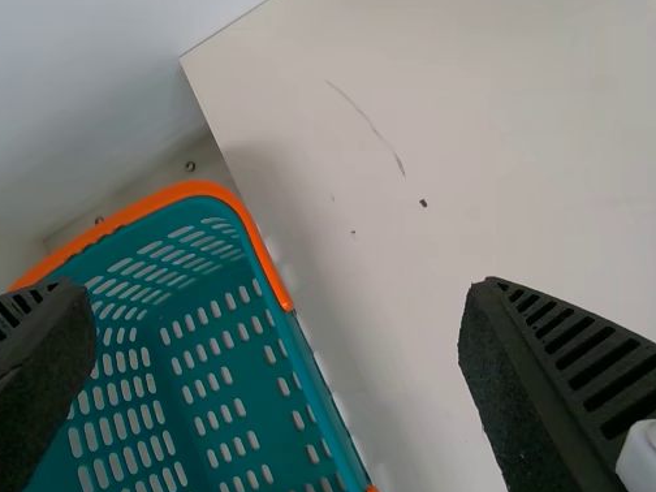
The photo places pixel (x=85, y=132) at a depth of 490 millimetres.
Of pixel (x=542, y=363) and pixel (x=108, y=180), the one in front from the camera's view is pixel (x=542, y=363).
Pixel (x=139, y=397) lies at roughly 524 millimetres from the camera.
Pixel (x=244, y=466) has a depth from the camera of 538 millimetres.
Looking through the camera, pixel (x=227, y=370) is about 557 millimetres away.
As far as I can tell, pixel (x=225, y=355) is 559 millimetres from the camera.
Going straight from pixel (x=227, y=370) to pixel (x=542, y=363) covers 507 millimetres.
